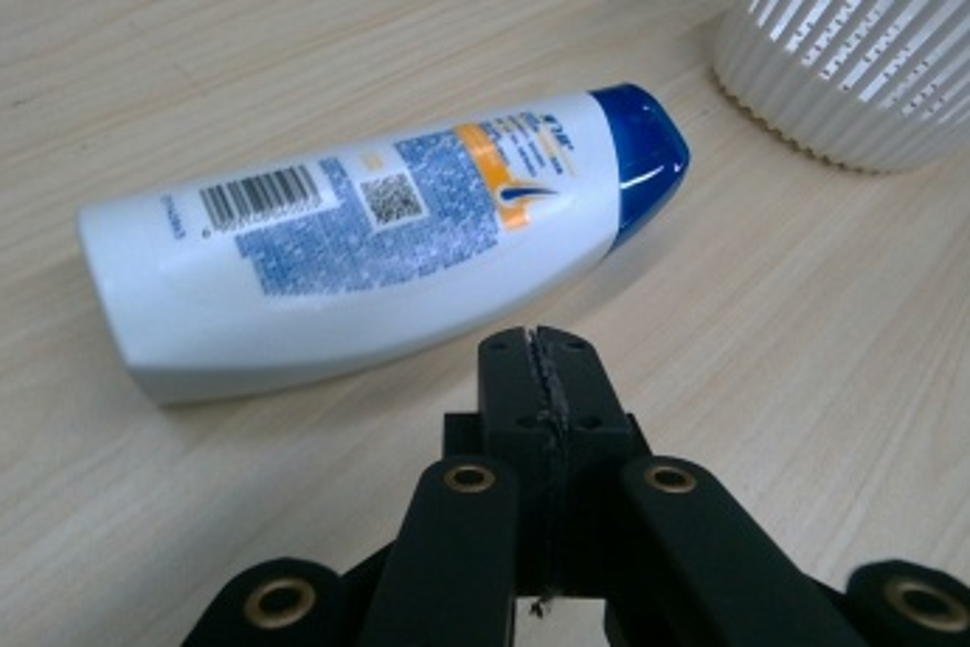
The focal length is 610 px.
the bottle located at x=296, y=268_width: 0.05 meters
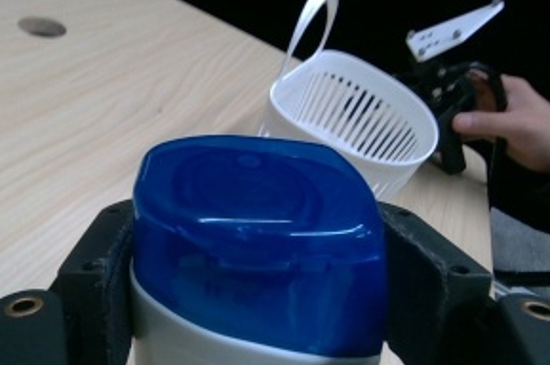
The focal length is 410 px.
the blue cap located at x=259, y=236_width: 0.05 meters
